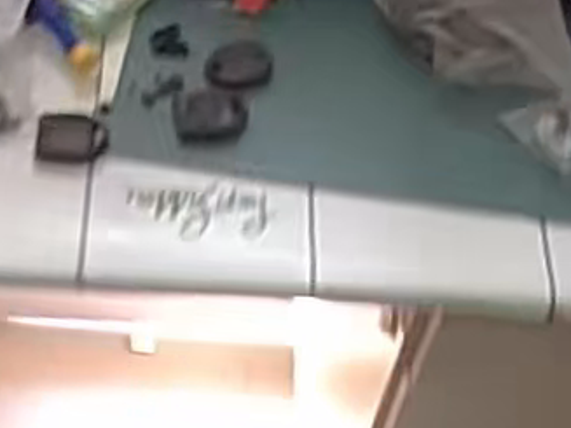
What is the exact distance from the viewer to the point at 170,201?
656 mm

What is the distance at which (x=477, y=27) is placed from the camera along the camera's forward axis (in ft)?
2.265

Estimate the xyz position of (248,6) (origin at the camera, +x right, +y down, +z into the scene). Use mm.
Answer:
(-22, -121, 731)

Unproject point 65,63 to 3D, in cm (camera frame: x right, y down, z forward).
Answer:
(-12.5, -8.6, 69.5)

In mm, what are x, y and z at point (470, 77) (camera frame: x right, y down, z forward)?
(98, -74, 700)

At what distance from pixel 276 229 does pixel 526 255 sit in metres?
0.125

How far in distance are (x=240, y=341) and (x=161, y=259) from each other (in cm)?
75.9

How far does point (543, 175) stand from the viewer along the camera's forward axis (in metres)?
0.685

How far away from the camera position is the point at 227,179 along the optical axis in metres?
0.666

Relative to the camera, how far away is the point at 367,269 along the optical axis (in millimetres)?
638

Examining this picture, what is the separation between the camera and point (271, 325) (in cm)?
138.3

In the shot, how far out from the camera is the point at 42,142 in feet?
2.184

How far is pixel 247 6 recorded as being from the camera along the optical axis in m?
0.731

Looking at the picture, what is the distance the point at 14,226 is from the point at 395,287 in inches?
7.80

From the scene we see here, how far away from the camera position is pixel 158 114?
689mm
